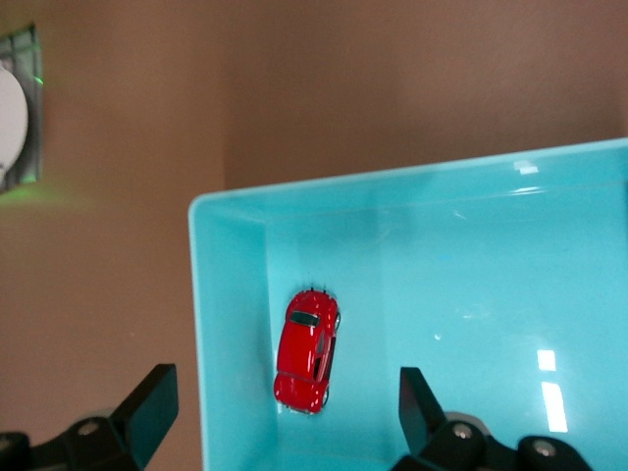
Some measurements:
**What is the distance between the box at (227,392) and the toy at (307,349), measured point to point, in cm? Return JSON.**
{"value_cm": 6.9}

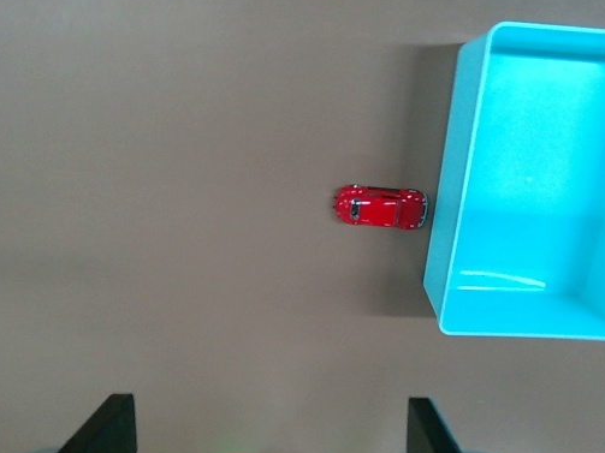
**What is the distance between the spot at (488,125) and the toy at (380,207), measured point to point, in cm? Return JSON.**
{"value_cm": 14.8}

